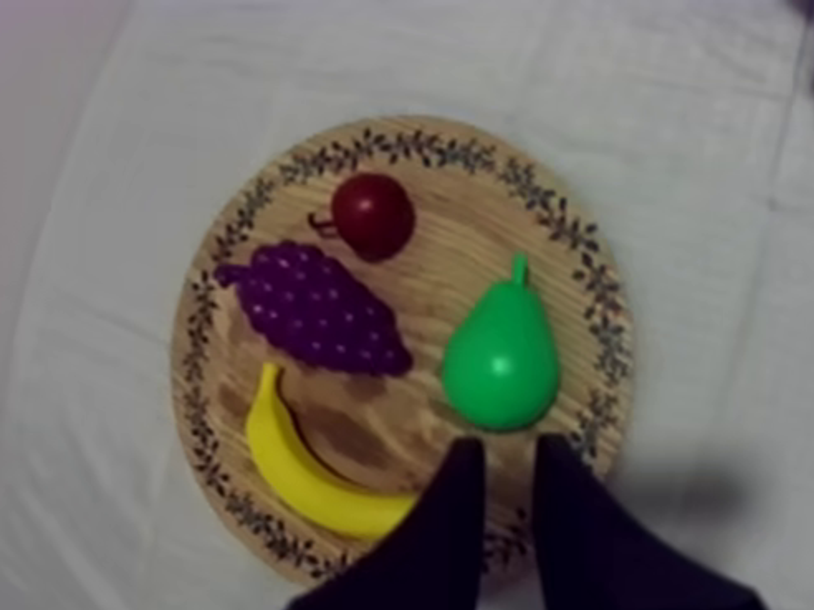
the pear - width: 6.3 cm
farther from camera (the wooden board vs the pear): the wooden board
distance from camera to the banana: 36.6 cm
the small red fruit range from camera: 37.7 cm
